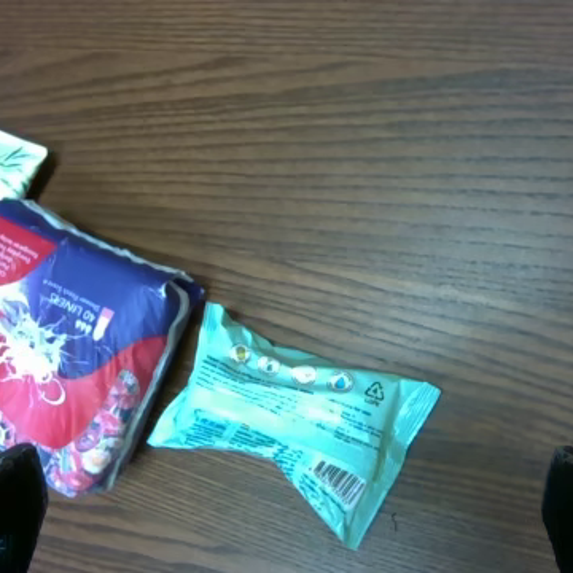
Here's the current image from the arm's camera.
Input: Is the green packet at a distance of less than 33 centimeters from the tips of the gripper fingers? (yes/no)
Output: yes
